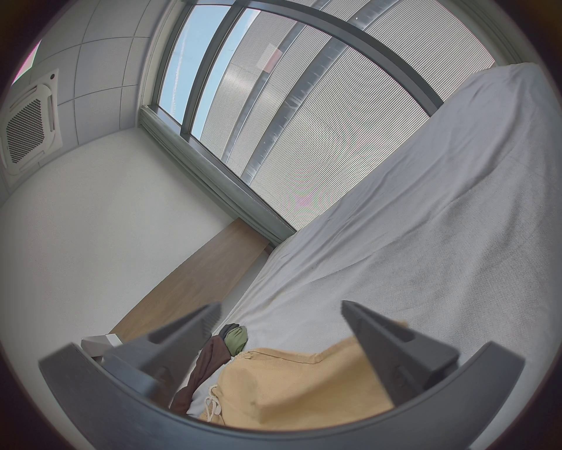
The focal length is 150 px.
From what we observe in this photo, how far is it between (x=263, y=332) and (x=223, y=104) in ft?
5.164

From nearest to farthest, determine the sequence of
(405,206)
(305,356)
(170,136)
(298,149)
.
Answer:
(305,356) → (405,206) → (298,149) → (170,136)

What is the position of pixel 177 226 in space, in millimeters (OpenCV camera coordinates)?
(-870, 13, 1130)

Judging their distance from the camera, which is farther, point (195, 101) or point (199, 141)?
point (199, 141)

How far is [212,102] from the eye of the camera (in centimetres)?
107.5

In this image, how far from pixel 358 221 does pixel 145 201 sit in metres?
1.578

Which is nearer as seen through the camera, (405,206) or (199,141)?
(405,206)

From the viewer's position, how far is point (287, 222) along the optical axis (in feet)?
4.461

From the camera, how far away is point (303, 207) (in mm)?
1220

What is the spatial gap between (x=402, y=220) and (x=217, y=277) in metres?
1.116

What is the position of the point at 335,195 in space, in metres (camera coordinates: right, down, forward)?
(0.398, -0.215, 1.054)

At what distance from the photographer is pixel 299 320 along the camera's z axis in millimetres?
331

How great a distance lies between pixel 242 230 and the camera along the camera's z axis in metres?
1.385

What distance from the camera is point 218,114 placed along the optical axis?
3.678 ft

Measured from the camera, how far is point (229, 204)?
4.443 ft

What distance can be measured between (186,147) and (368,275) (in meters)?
1.688

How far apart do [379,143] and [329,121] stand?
344 mm

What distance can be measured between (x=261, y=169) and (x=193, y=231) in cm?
78.2

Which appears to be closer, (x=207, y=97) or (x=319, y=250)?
(x=319, y=250)

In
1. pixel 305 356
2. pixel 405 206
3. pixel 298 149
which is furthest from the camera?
pixel 298 149

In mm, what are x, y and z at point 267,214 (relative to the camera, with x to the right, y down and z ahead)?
(-113, -94, 1296)

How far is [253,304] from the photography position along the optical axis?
670mm

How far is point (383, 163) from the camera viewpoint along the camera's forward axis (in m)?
0.669
